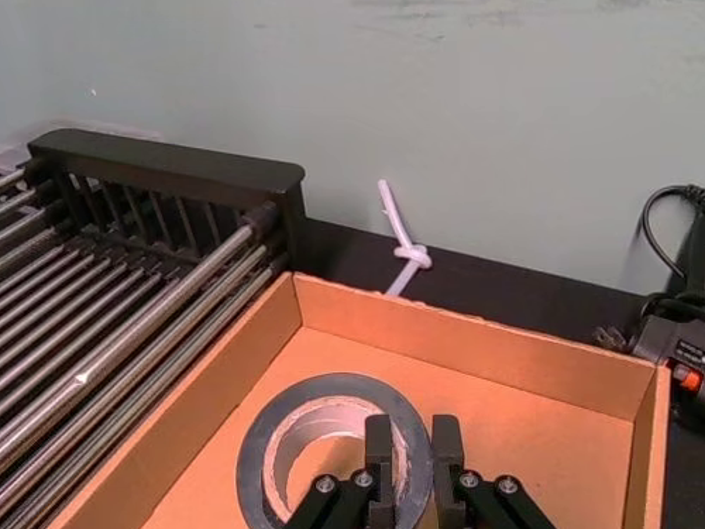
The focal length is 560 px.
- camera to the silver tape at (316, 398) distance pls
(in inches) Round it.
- 7 inches
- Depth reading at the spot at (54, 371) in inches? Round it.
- 13 inches
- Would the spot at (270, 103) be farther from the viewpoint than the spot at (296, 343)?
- yes
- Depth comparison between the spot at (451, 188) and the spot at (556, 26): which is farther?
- the spot at (451, 188)
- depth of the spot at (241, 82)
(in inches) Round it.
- 16 inches
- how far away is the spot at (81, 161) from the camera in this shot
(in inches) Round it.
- 15 inches
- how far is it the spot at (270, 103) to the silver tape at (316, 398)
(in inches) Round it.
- 11 inches
